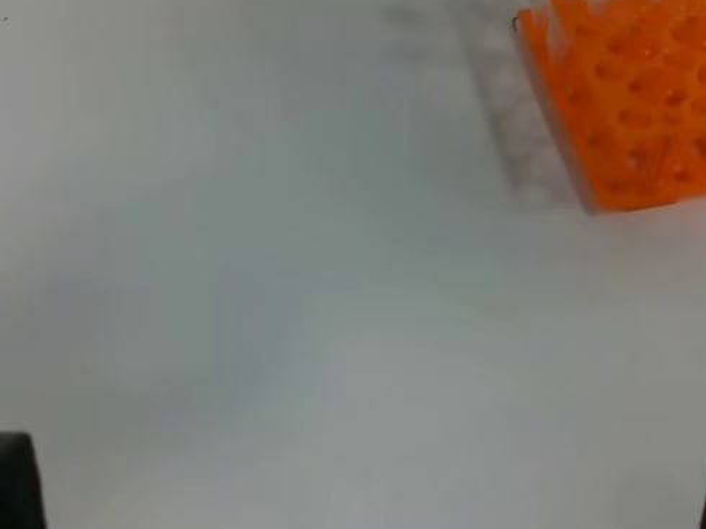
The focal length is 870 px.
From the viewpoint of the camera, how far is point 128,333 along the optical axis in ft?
1.32

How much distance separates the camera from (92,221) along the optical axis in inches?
17.50

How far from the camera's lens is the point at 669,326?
39.3 cm

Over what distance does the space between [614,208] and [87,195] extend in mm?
268

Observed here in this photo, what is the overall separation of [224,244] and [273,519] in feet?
0.47

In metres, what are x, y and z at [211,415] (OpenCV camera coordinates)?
(-0.061, 0.065, 0.374)

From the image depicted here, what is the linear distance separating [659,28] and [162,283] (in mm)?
264

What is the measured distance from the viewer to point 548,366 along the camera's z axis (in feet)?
1.25

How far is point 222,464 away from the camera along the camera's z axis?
36.0cm

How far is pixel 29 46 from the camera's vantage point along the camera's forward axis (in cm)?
52.7

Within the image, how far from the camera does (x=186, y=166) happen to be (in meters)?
0.46

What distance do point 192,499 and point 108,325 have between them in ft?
0.32

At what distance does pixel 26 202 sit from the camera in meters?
0.45

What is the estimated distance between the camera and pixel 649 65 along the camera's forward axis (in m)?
0.41

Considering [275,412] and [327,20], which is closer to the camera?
[275,412]

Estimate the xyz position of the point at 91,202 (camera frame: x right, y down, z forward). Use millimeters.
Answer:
(-135, -32, 452)

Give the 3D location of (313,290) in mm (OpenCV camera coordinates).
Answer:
(-19, 12, 413)

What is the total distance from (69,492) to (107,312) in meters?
0.09
